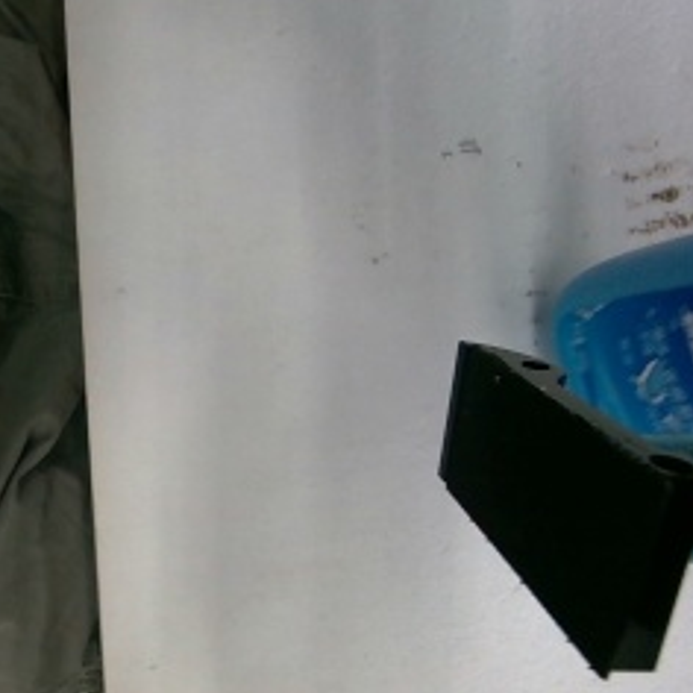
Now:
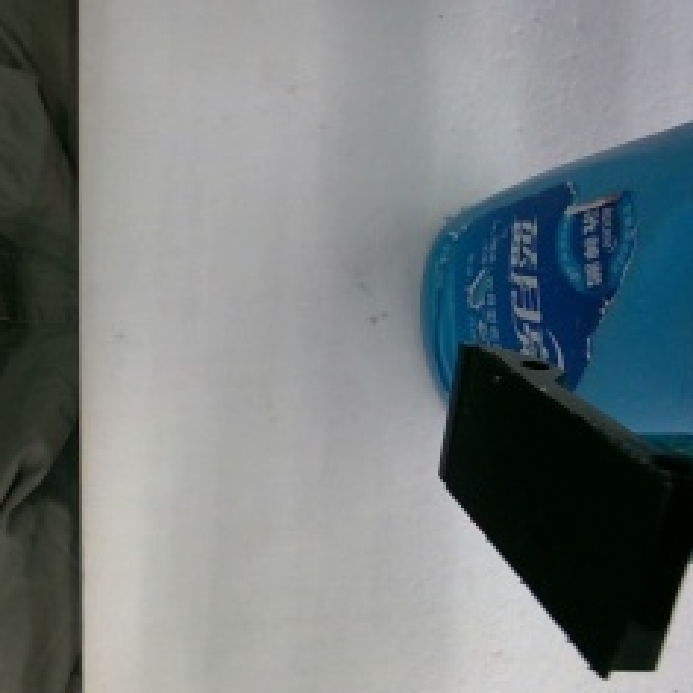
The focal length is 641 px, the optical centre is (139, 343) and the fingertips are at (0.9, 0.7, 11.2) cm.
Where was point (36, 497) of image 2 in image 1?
[46, 465]
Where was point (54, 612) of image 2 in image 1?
[69, 579]
